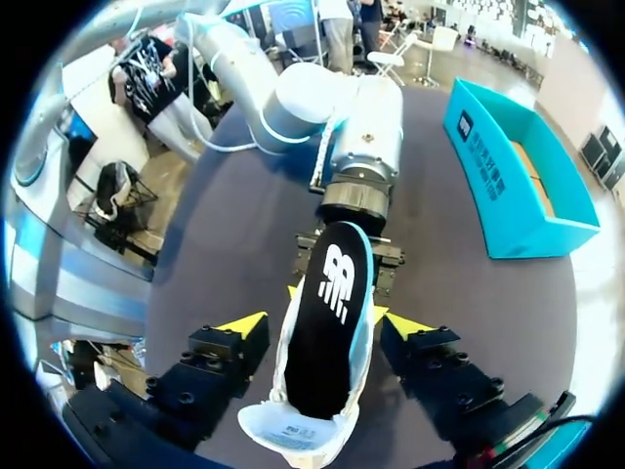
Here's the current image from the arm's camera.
camera-nearest of pixel (479,238) and pixel (181,188):
Pixel (479,238)
pixel (260,288) z-depth:
11.5 inches
closer: pixel (261,121) or pixel (305,103):
Pixel (305,103)
measured depth of pixel (422,279):
10.6 inches
lens-to-pixel (415,205) distance:
12.5 inches
